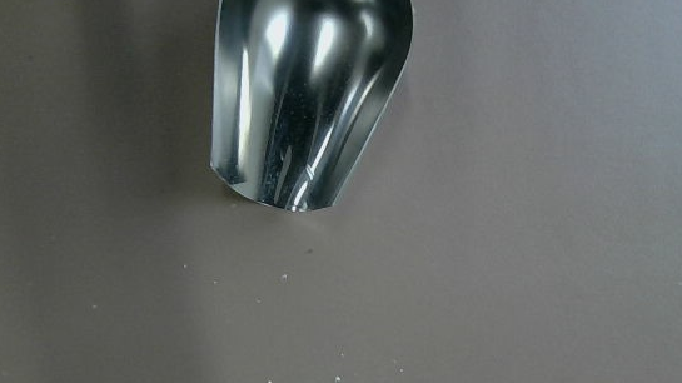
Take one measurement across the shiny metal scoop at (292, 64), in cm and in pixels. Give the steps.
Real size ≈ 9.4 cm
Endpoints: (215, 56), (398, 77)
Size in pixels = sqrt((398 - 215)^2 + (77 - 56)^2) = 184 px
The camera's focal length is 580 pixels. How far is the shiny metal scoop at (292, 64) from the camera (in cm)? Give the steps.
Distance = focal length * real size / size in pixels = 580 * 9.4 / 184 = 29.6 cm
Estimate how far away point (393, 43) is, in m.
0.30
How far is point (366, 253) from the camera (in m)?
0.34
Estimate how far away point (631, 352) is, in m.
0.36
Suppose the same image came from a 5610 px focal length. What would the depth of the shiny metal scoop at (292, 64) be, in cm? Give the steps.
Distance = focal length * real size / size in pixels = 5610 * 9.4 / 184 = 286.6 cm
